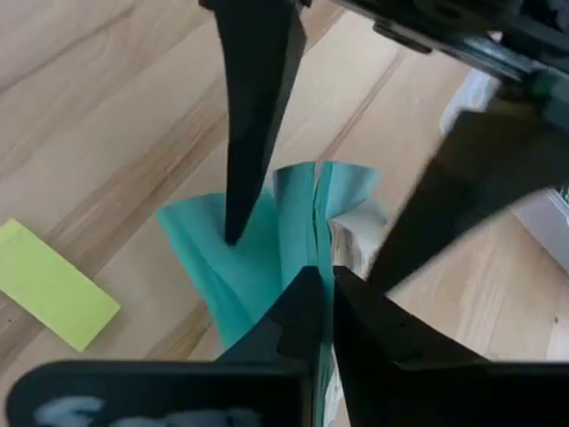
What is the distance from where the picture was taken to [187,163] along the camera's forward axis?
0.169 m

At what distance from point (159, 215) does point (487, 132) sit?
12.2 cm

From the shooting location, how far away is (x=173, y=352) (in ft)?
0.484

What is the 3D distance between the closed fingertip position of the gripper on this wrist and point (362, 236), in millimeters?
95

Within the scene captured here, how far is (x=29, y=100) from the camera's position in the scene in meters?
0.148

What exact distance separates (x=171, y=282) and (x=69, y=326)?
38mm

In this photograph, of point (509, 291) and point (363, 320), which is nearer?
point (363, 320)

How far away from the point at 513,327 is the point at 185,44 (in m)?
0.245

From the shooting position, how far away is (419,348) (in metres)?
0.061

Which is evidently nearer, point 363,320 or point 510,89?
point 363,320

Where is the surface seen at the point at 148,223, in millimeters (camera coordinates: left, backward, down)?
(55, -156, 4)

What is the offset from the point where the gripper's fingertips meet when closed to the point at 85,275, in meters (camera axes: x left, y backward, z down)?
(0.084, -0.032, 0.004)

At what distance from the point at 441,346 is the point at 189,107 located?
0.496 ft

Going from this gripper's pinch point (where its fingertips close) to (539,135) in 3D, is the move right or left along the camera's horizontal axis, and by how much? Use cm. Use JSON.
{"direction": "right", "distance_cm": 4.8}

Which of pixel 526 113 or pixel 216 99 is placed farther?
pixel 216 99

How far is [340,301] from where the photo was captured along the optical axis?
87mm

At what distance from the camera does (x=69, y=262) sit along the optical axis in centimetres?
14.0

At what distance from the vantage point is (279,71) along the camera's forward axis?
10.0 cm

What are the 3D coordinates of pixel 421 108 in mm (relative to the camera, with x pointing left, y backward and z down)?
(-88, -246, -67)

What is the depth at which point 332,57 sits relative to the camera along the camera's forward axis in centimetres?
22.3

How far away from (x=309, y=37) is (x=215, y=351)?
17.4 cm

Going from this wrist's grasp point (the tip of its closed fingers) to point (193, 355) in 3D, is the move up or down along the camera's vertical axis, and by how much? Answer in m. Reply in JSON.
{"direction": "down", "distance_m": 0.037}

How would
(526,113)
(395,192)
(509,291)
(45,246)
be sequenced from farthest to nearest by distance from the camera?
(509,291) > (395,192) > (45,246) > (526,113)

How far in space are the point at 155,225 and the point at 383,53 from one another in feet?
0.588

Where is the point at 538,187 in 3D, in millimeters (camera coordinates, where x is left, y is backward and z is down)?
(-66, -98, -7)

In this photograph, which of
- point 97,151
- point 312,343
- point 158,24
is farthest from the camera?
point 158,24

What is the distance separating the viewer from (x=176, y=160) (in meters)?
0.167
